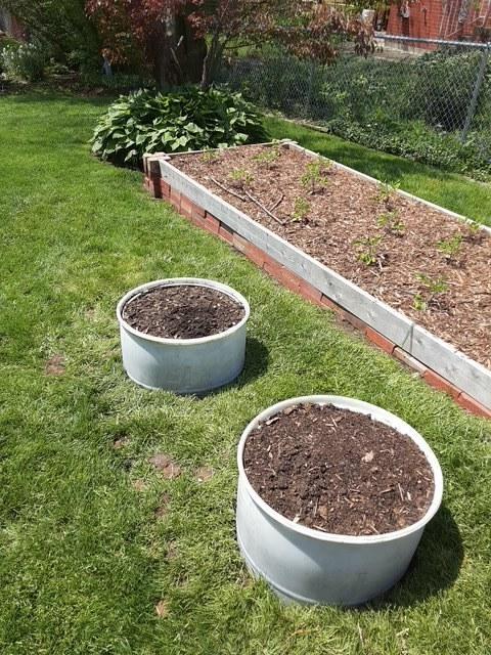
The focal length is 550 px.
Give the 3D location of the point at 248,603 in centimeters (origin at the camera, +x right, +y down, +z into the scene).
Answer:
(1, 103, 204)

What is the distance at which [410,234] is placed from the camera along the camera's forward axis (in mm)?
4348

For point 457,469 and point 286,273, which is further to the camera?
point 286,273

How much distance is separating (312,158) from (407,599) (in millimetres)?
4939

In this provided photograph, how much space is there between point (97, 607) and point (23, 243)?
3570 mm

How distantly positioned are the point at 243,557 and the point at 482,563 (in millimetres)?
952

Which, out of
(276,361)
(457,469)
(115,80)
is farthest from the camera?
(115,80)

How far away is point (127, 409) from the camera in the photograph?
2.96m

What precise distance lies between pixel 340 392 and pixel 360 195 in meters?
2.57

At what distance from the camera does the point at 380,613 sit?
1988mm

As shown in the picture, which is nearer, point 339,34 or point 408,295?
point 408,295

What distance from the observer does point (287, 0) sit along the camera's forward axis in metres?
7.33

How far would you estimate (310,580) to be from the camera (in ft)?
6.32

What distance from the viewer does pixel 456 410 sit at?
9.59 feet

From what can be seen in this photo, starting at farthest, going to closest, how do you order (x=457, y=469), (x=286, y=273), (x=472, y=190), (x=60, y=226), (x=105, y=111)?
(x=105, y=111), (x=472, y=190), (x=60, y=226), (x=286, y=273), (x=457, y=469)

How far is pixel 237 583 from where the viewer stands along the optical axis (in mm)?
2123

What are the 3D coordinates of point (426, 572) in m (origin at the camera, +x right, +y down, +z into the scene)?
(0.71, 0.96, 2.14)

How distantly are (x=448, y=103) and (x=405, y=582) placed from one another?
26.1ft

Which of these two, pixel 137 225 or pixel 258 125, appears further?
pixel 258 125

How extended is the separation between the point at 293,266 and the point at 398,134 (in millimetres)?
5084

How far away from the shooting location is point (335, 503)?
6.68 feet

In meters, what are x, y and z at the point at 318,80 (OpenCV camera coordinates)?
(1.28, -4.34, 9.60)

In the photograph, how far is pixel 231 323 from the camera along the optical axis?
10.2ft
